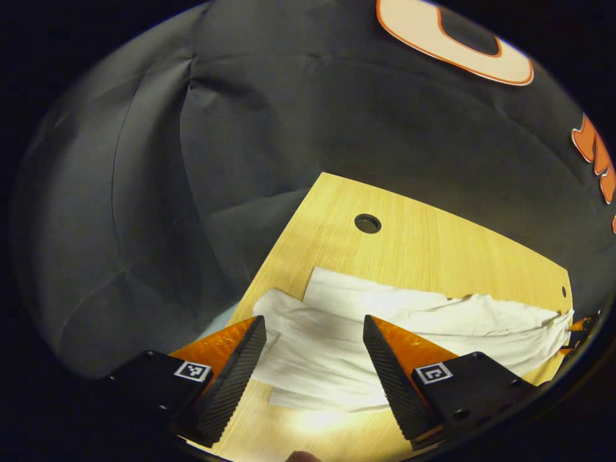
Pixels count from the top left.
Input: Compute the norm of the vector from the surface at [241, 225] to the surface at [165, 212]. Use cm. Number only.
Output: 18
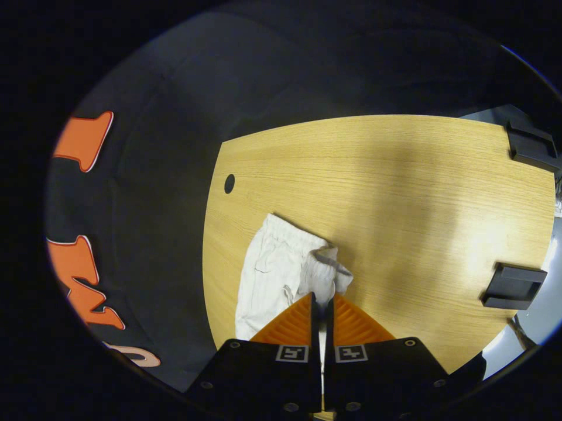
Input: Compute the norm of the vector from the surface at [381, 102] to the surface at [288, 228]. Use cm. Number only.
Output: 73
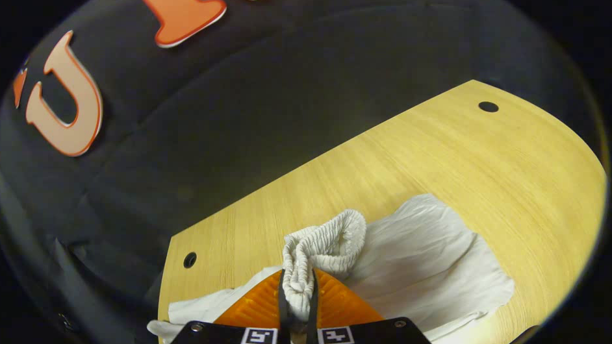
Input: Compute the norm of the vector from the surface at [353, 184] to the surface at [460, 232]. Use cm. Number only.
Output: 16
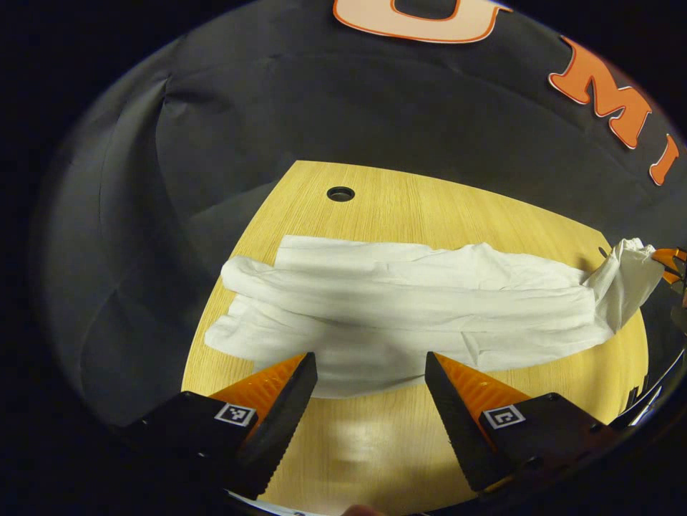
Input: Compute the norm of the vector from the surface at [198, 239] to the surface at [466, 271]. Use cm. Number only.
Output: 51
